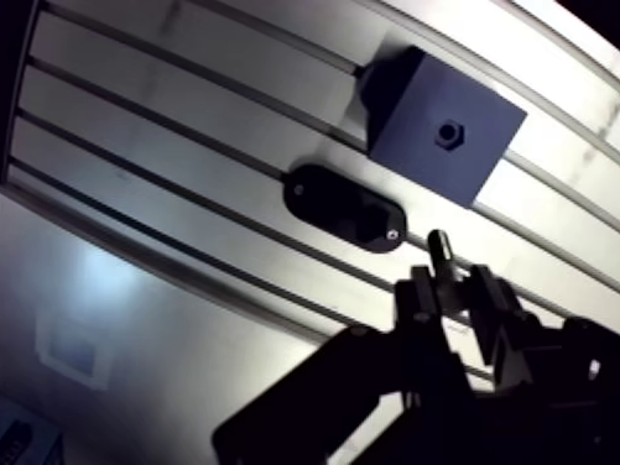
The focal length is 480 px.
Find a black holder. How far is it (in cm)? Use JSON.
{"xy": [343, 205], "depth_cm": 36.4}
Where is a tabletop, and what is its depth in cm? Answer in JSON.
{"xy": [613, 261], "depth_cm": 40.4}
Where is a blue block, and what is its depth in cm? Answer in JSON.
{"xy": [407, 93], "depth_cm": 27.0}
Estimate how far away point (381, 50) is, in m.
0.324
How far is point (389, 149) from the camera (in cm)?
28.6
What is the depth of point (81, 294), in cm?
40.5
